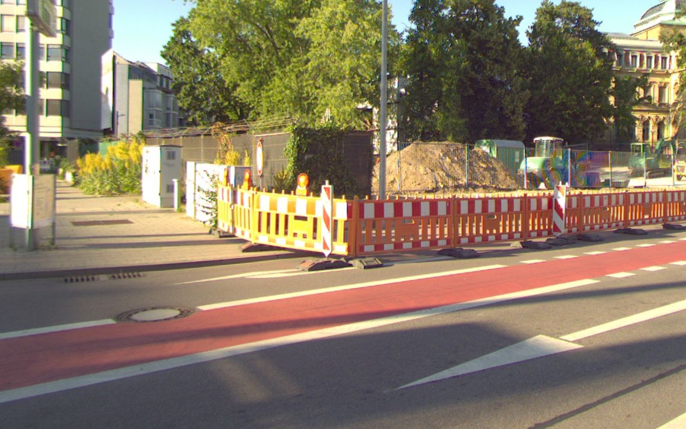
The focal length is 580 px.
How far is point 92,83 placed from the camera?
8050 cm

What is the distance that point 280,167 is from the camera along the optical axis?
53.5ft

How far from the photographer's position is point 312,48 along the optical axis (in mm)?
35805

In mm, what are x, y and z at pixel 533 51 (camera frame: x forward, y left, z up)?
(52850, -18188, 14902)

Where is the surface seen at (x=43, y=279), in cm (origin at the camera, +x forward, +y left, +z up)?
(868, 409, -83)

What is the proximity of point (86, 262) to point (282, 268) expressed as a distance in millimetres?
2984

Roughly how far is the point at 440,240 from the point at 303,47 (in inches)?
1312

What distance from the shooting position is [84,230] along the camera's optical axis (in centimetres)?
1295

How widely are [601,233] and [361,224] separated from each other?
18.6ft

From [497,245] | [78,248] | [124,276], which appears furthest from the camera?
[497,245]

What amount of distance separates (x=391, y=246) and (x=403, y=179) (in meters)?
13.2

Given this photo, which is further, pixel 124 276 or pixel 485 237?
pixel 485 237

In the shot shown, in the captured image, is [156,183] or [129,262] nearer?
[129,262]

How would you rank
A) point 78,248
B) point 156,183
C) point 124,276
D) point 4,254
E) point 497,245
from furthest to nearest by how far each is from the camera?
1. point 156,183
2. point 497,245
3. point 78,248
4. point 4,254
5. point 124,276

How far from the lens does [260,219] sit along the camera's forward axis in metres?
13.4

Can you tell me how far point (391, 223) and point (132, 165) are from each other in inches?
537

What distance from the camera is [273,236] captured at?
35.5 feet

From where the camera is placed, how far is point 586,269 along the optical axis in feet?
28.6

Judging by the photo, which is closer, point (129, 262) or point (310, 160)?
point (129, 262)

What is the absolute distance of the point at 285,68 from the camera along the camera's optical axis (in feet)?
131

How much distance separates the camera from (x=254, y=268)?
9528mm

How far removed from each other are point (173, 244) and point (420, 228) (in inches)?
221

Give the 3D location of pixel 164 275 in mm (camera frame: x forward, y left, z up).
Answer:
(9059, 2591, -840)
